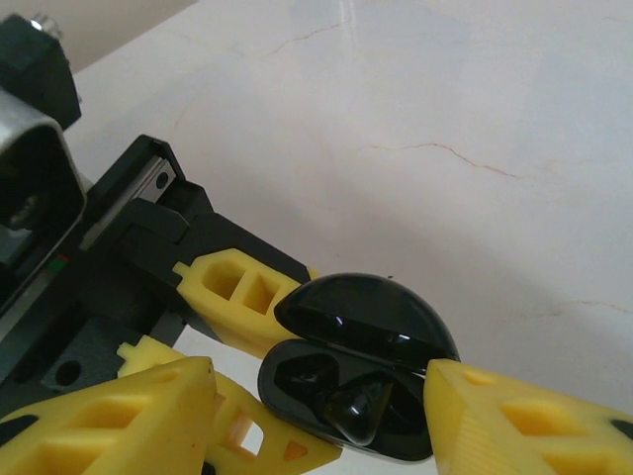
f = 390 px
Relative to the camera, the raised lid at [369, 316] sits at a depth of 94 millimeters.
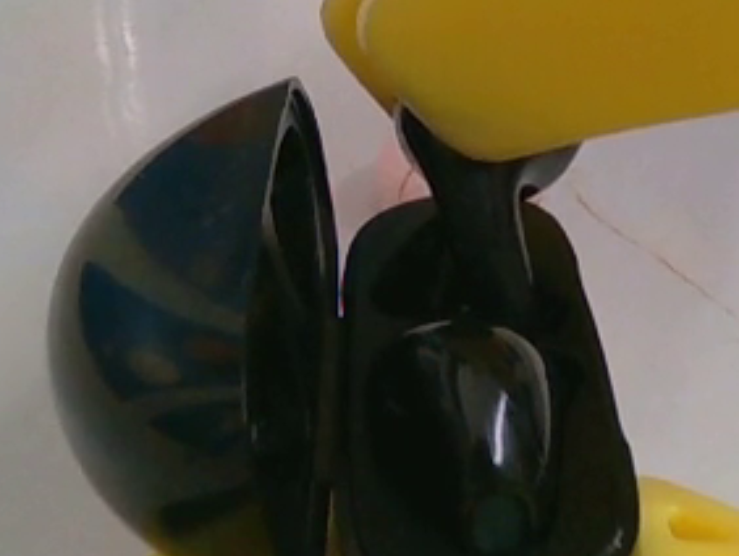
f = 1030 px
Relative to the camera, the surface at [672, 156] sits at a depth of 340 millimeters.
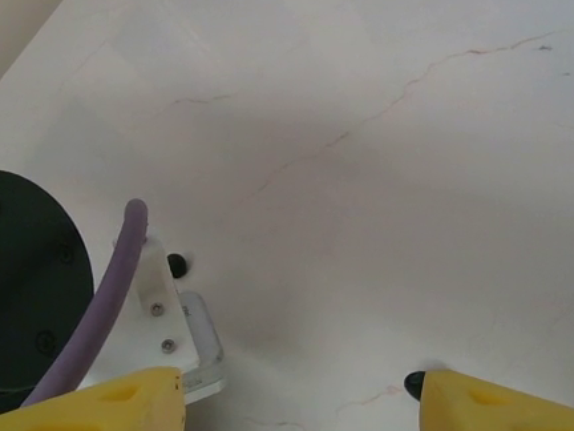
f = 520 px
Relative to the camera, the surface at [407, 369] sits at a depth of 248 millimeters.
